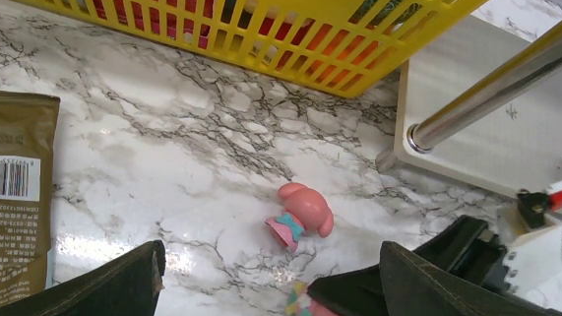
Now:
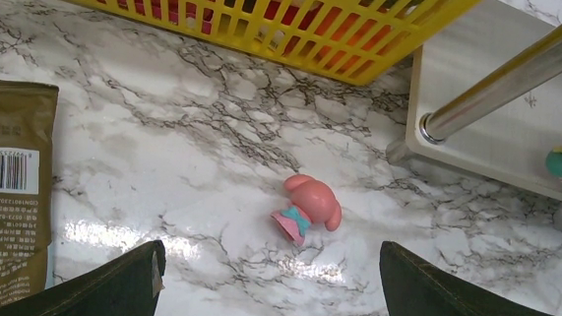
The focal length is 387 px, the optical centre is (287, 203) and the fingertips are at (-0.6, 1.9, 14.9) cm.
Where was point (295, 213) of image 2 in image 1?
[288, 219]
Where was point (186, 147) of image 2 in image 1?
[183, 156]
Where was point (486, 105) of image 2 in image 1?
[470, 116]
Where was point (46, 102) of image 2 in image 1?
[48, 113]
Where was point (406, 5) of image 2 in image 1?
[393, 22]
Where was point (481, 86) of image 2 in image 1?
[464, 97]
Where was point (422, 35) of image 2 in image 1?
[408, 51]
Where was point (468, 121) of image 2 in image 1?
[453, 131]
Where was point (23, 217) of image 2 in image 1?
[23, 223]
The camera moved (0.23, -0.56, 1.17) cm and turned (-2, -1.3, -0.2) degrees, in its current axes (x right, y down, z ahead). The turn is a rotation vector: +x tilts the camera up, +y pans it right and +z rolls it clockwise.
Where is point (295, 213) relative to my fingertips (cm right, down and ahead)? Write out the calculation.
In image 1: (288, 219)
Lens distortion: small
Corrected for the turn = (288, 219) rotated by (2, 1.3, 0.2) degrees = (297, 206)
Parallax in y = 206 − 213 = -7 px, too small to triangulate
Depth ≈ 32.7 cm
Right of the camera = (x − centre x) × depth ÷ focal length = (295 − 287) × 32.7 ÷ 387 = 0.7 cm
Down from the camera = (y − centre y) × depth ÷ focal length = (213 − 203) × 32.7 ÷ 387 = 0.8 cm
From the fingertips = (right, down, depth) − fingertips = (0.7, 0.8, 32.7) − (-0.6, 1.9, 14.9) = (1.3, -1.1, 17.8) cm
Between the fingers? no
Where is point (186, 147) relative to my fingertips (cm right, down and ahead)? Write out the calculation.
In image 1: (183, 156)
Lens distortion: small
Corrected for the turn = (183, 156) rotated by (2, 1.3, 0.2) degrees = (192, 142)
Parallax in x = 192 − 186 = 6 px, too small to triangulate
Depth ≈ 34.5 cm
Right of the camera = (x − centre x) × depth ÷ focal length = (186 − 287) × 34.5 ÷ 387 = -9.0 cm
Down from the camera = (y − centre y) × depth ÷ focal length = (147 − 203) × 34.5 ÷ 387 = -5.0 cm
From the fingertips = (right, down, depth) − fingertips = (-9.0, -5.0, 34.5) − (-0.6, 1.9, 14.9) = (-8.4, -6.9, 19.6) cm
Between the fingers? no
